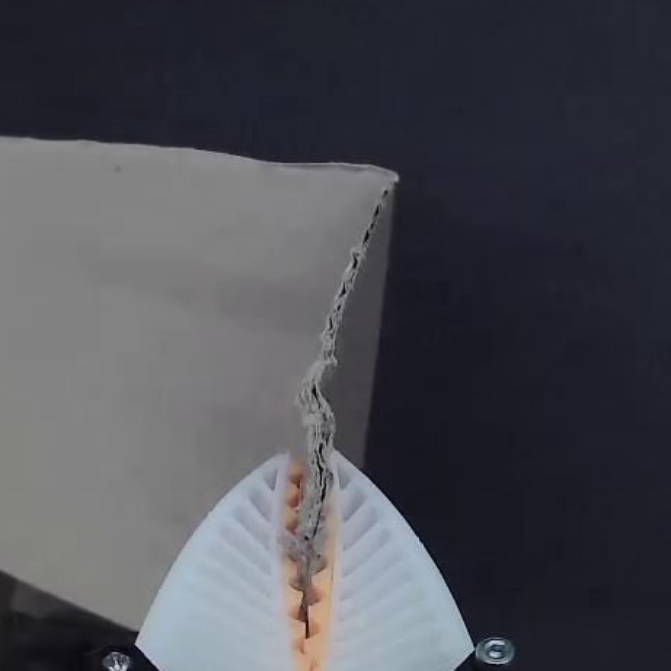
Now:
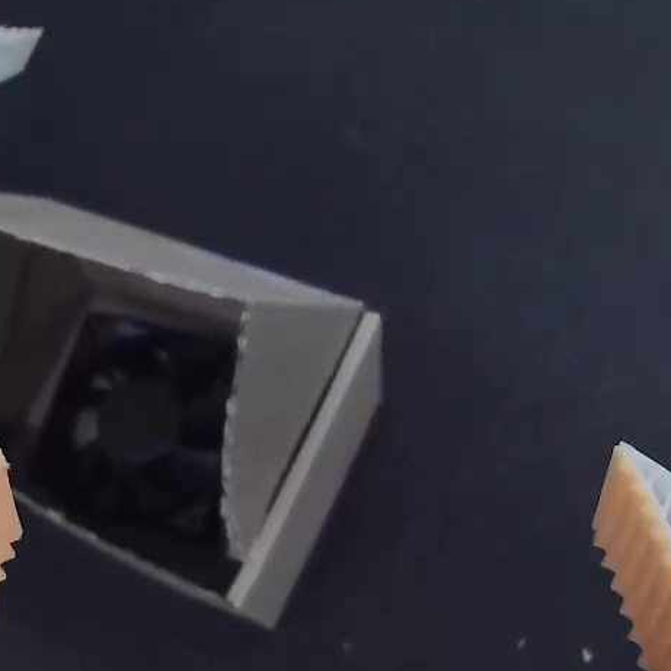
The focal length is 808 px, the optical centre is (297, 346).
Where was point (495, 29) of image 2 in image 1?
[499, 30]
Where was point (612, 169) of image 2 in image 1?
out of view
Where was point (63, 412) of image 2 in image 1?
out of view
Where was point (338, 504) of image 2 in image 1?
out of view
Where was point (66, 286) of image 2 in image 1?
out of view
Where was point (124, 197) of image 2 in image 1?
hidden
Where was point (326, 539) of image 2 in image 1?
out of view
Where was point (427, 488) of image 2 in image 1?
out of view
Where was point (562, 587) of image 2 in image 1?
out of view
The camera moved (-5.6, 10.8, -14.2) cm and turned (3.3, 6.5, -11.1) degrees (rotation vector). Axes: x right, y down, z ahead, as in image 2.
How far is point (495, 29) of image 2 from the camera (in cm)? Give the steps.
In image 1: (499, 30)
Lens distortion: too large to triangulate
Depth ≈ 50.7 cm
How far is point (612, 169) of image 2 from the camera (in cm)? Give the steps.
In image 1: out of view, so can't triangulate
Depth ≈ 44.5 cm
